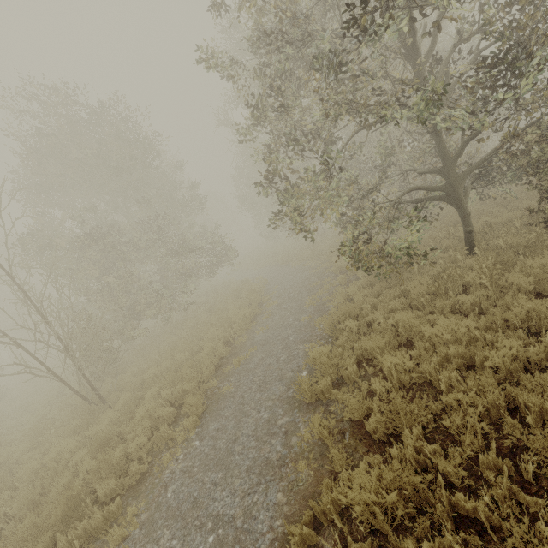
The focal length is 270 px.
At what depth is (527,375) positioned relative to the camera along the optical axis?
4.09 metres

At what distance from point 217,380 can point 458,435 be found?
21.2ft

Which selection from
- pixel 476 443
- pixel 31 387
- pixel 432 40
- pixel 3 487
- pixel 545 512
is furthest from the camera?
pixel 31 387

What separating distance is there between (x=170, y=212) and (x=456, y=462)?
65.1 ft

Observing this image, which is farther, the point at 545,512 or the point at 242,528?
the point at 242,528

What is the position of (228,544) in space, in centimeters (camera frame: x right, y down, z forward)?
(-65, 383, 388)

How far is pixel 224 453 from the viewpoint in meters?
5.53

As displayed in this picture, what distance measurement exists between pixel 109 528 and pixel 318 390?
4531mm

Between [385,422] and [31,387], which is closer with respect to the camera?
[385,422]

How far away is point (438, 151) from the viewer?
7.84 meters

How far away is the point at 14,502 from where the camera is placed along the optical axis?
6.49 metres

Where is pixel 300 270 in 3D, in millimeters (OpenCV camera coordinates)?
(1643, -242, 17234)

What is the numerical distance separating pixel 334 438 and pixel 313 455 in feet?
1.47

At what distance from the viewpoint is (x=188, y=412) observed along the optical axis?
7480mm

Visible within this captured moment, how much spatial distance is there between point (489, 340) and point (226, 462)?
546 centimetres

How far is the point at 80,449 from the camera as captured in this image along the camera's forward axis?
731 cm

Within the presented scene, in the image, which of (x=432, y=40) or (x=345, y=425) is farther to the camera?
(x=432, y=40)

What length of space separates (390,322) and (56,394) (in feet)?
54.3

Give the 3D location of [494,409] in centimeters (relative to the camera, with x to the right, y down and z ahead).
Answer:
(304, 187, 378)

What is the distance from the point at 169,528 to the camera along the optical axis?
4508mm

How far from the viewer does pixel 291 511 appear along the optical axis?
392 centimetres

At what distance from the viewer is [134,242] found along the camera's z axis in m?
14.5

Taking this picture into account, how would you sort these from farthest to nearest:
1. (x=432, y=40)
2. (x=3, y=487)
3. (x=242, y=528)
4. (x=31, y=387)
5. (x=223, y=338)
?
(x=31, y=387), (x=223, y=338), (x=3, y=487), (x=432, y=40), (x=242, y=528)
